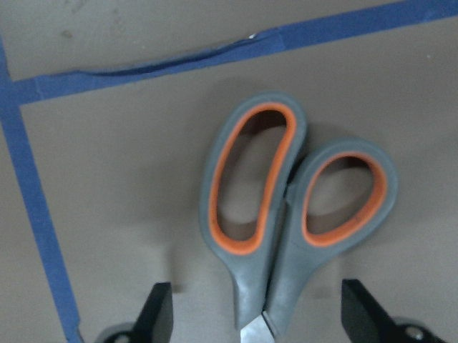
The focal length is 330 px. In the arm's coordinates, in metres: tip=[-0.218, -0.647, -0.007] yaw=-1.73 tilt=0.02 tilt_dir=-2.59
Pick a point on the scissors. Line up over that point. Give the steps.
Scissors: pixel (283, 242)
Going straight down, the gripper lands at: (255, 292)
Gap right in the picture: about 0.011 m
Gap up in the picture: about 0.030 m
Picture right, in the arm's axes = (cos(yaw), sin(yaw)) = (cos(-1.73), sin(-1.73)) = (-0.159, -0.987)
Picture up, in the arm's axes = (-sin(yaw), cos(yaw)) = (0.987, -0.159)
Move = gap right * picture right + gap up * picture up = 0.011 * (-0.159, -0.987) + 0.030 * (0.987, -0.159) = (0.028, -0.016) m
New position = tip + move = (-0.218, -0.647) + (0.028, -0.016) = (-0.190, -0.663) m
Distance to move = sqrt(0.028^2 + (-0.016)^2) = 0.032 m
Lined up already (within 0.02 m)? 0.032 >= 0.02, so no
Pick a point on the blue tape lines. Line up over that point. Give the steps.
Blue tape lines: pixel (40, 214)
Going straight down, the gripper lands at: (255, 292)
Gap right in the picture: about -0.097 m
Gap up in the picture: about 0.042 m
Picture right, in the arm's axes = (cos(yaw), sin(yaw)) = (cos(-1.73), sin(-1.73)) = (-0.159, -0.987)
Picture up, in the arm's axes = (-sin(yaw), cos(yaw)) = (0.987, -0.159)
Move = gap right * picture right + gap up * picture up = -0.097 * (-0.159, -0.987) + 0.042 * (0.987, -0.159) = (0.057, 0.089) m
New position = tip + move = (-0.218, -0.647) + (0.057, 0.089) = (-0.161, -0.558) m
Distance to move = sqrt(0.057^2 + 0.089^2) = 0.106 m
Lined up already (within 0.02 m)? 0.106 >= 0.02, so no
